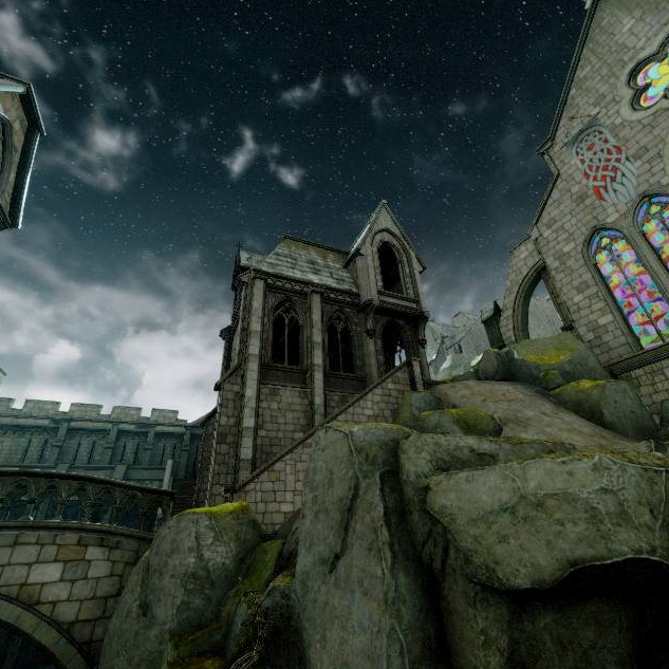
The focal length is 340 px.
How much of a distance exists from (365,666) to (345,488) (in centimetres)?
236

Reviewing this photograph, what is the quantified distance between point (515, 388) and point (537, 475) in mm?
11757

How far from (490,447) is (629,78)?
22806 millimetres

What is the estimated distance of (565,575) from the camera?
351cm

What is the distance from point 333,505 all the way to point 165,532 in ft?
15.0

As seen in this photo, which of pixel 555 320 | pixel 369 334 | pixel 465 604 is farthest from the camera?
pixel 555 320

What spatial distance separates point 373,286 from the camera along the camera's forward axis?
2070 centimetres

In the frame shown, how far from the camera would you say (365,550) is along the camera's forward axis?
5343mm

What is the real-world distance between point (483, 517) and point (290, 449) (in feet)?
30.7

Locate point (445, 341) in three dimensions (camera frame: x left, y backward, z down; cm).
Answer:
(-1878, -5730, 121)

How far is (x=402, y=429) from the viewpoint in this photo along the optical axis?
745 centimetres

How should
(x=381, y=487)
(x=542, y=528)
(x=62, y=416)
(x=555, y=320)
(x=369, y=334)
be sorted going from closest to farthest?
(x=542, y=528) < (x=381, y=487) < (x=369, y=334) < (x=62, y=416) < (x=555, y=320)

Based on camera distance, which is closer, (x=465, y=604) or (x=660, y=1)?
(x=465, y=604)

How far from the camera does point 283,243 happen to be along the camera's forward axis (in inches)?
932

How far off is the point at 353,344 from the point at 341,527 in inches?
559

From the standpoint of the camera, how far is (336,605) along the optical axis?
5290 mm

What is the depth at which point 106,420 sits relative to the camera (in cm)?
2827

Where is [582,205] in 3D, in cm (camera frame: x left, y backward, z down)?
(-1346, -1840, -700)

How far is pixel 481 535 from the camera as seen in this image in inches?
163

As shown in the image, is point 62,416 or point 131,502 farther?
point 62,416

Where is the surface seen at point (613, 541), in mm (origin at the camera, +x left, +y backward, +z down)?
(-2754, -3349, 2042)

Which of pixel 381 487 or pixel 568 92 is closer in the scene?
pixel 381 487

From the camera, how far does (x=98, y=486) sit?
9614 mm
